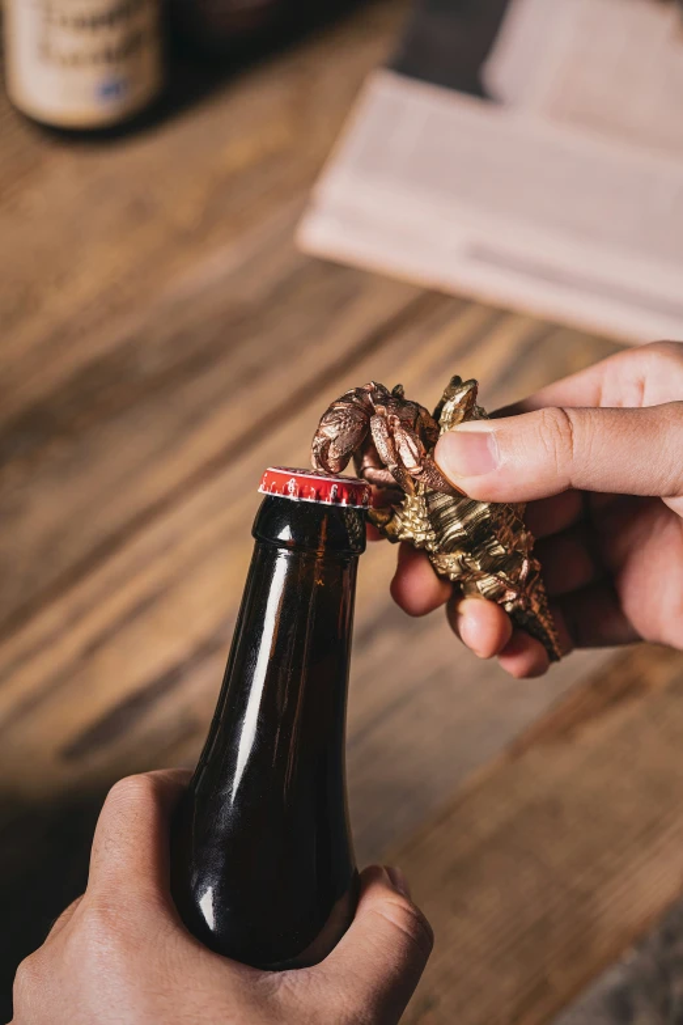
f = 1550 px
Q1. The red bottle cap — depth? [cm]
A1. roughly 42.9 centimeters

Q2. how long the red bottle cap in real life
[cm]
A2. roughly 3.0 centimeters

